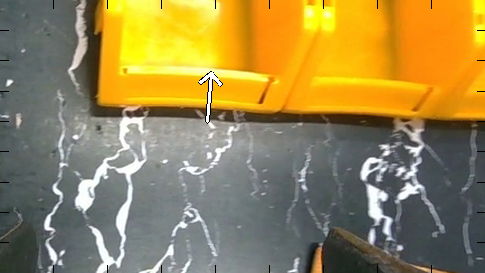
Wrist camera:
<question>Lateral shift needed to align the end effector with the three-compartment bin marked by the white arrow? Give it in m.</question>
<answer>right by 0.019</answer>
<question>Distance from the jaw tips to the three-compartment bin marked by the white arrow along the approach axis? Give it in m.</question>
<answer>0.155</answer>
